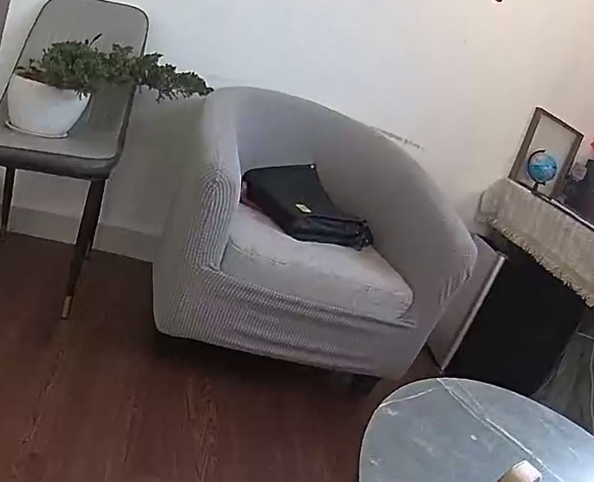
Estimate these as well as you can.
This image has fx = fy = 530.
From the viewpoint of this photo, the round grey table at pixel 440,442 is 43 centimeters away.
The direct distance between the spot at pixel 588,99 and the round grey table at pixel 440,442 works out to 187 centimeters.
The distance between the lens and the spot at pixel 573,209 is 183 centimeters.
